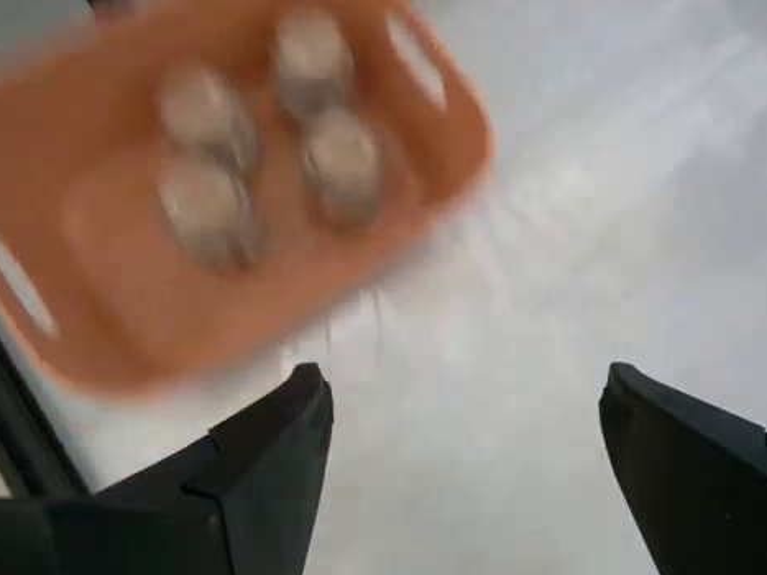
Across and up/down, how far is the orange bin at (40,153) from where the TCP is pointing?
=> 187mm to the left / 36mm up.
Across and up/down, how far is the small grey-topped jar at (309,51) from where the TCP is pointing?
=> 61mm to the left / 81mm up.
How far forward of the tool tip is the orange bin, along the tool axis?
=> Roughly 158mm.
